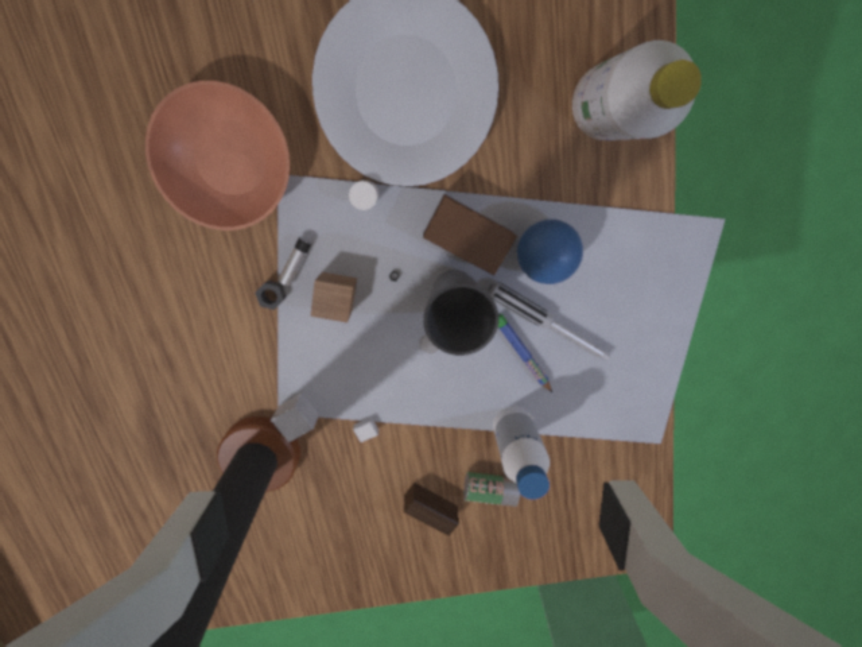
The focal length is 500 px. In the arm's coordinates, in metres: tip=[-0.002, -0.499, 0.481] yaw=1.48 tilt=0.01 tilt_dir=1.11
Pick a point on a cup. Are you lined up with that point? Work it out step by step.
Cup: at (459, 314)
Where the gripper would land: (419, 252)
Gap right in the image ≈ 0.040 m
Gap up in the image ≈ -0.064 m
Image right, in the arm's axes = (cos(yaw), sin(yaw)) = (cos(1.48), sin(1.48)) = (0.091, 0.996)
Image up, in the arm's axes = (-sin(yaw), cos(yaw)) = (-0.996, 0.091)
Move = gap right × image right + gap up × image up = 0.040 × (0.091, 0.996) + (-0.064) × (-0.996, 0.091) = (0.067, 0.034) m
Goal = tip + move = (-0.002, -0.499) + (0.067, 0.034) = (0.065, -0.465) m
Distance to move = √(0.067² + 0.034²) = 0.075 m
Lined up (within 0.02 m)? 0.075 ≥ 0.02, so no
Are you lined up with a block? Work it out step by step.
Block: at (469, 235)
Where the gripper would land: (419, 252)
Gap right in the image ≈ 0.048 m
Gap up in the image ≈ 0.021 m
Image right, in the arm's axes = (cos(yaw), sin(yaw)) = (cos(1.48), sin(1.48)) = (0.091, 0.996)
Image up, in the arm's axes = (-sin(yaw), cos(yaw)) = (-0.996, 0.091)
Move = gap right × image right + gap up × image up = 0.048 × (0.091, 0.996) + 0.021 × (-0.996, 0.091) = (-0.017, 0.050) m
Goal = tip + move = (-0.002, -0.499) + (-0.017, 0.050) = (-0.019, -0.449) m
Distance to move = √((-0.017)² + 0.050²) = 0.053 m
Lined up (within 0.02 m)? 0.053 ≥ 0.02, so no
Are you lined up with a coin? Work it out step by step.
Coin: at (427, 345)
Where the gripper would land: (419, 252)
Gap right in the image ≈ 0.006 m
Gap up in the image ≈ -0.102 m
Image right, in the arm's axes = (cos(yaw), sin(yaw)) = (cos(1.48), sin(1.48)) = (0.091, 0.996)
Image up, in the arm's axes = (-sin(yaw), cos(yaw)) = (-0.996, 0.091)
Move = gap right × image right + gap up × image up = 0.006 × (0.091, 0.996) + (-0.102) × (-0.996, 0.091) = (0.102, -0.003) m
Goal = tip + move = (-0.002, -0.499) + (0.102, -0.003) = (0.100, -0.502) m
Distance to move = √(0.102² + (-0.003)²) = 0.102 m
Lined up (within 0.02 m)? 0.102 ≥ 0.02, so no
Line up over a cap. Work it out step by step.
Cap: at (364, 194)
Where the gripper would land: (419, 252)
Gap right in the image ≈ -0.049 m
Gap up in the image ≈ 0.061 m
Image right, in the arm's axes = (cos(yaw), sin(yaw)) = (cos(1.48), sin(1.48)) = (0.091, 0.996)
Image up, in the arm's axes = (-sin(yaw), cos(yaw)) = (-0.996, 0.091)
Move = gap right × image right + gap up × image up = -0.049 × (0.091, 0.996) + 0.061 × (-0.996, 0.091) = (-0.065, -0.043) m
Goal = tip + move = (-0.002, -0.499) + (-0.065, -0.043) = (-0.067, -0.542) m
Distance to move = √((-0.065)² + (-0.043)²) = 0.078 m
Lined up before the move (within 0.02 m)? 0.078 ≥ 0.02, so no
